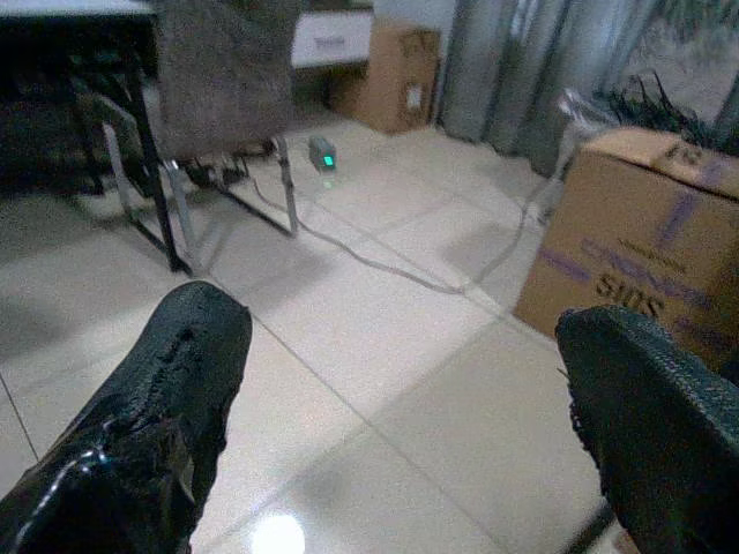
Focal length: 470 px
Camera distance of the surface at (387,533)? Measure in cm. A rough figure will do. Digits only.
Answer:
85
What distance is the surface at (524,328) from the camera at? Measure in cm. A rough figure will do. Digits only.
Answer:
129
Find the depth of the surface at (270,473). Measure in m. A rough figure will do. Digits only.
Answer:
0.92
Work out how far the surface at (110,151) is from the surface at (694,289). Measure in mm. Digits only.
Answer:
1572
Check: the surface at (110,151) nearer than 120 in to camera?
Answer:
yes
